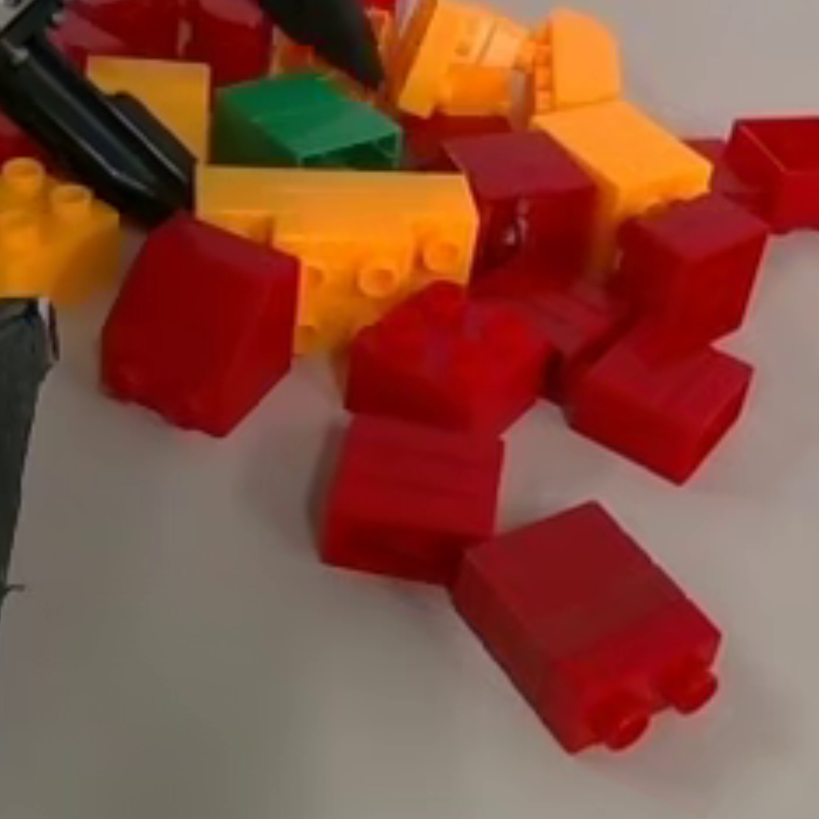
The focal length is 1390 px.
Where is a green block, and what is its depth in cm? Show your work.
Position in the image: (292, 120)
Edge pixels: (214, 118), (393, 124)
Size in the image = sqrt((393 - 214)^2 + (124 - 118)^2) = 179 px
Physical size ≈ 4.4 cm
Distance = focal length * physical size / size in the image = 1390 * 4.4 / 179 = 34.2 cm
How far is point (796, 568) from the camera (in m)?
0.27
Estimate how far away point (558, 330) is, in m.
0.31
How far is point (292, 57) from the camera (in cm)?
37.4
